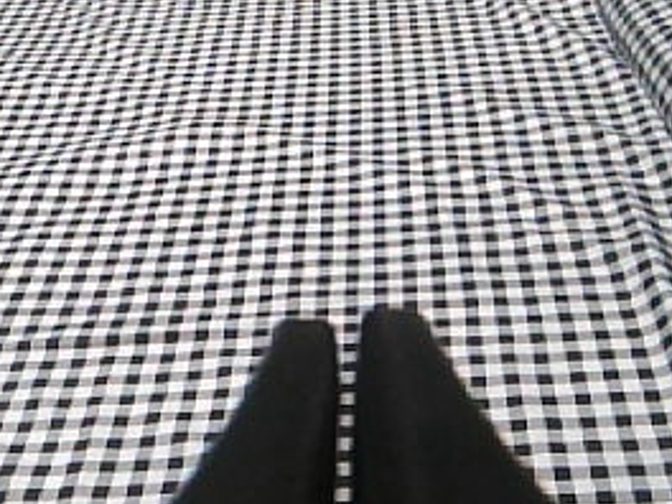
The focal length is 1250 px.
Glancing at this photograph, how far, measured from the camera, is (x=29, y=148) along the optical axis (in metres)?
1.149

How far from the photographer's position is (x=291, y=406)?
0.325 ft

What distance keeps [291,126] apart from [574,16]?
0.328 metres

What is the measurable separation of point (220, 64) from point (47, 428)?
537mm

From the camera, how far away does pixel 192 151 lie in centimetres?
110.9

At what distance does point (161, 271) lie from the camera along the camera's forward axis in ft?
3.131

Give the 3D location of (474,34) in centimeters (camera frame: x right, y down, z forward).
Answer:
(13.9, -21.7, 124.5)

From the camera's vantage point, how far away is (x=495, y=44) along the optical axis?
122.1 centimetres

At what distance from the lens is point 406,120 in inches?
43.72

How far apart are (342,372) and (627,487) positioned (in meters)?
0.649

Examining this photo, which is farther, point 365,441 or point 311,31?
point 311,31

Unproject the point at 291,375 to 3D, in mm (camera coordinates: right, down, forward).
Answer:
(-4, 10, 106)

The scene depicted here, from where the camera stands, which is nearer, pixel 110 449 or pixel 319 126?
pixel 110 449

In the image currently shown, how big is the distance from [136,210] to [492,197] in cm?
28.9

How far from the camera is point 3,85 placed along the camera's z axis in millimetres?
1275

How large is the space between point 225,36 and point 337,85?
189mm

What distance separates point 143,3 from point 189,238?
0.525 m

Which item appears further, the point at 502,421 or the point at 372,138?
the point at 372,138

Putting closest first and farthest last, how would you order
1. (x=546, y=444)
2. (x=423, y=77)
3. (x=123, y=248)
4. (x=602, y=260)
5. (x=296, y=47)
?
(x=546, y=444), (x=602, y=260), (x=123, y=248), (x=423, y=77), (x=296, y=47)

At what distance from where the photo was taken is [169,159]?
3.609 feet

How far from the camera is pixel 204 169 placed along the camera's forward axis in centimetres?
107.9

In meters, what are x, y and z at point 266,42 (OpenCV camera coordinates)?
(-0.073, -0.218, 1.298)

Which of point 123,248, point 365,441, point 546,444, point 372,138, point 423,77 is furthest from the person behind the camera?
point 423,77
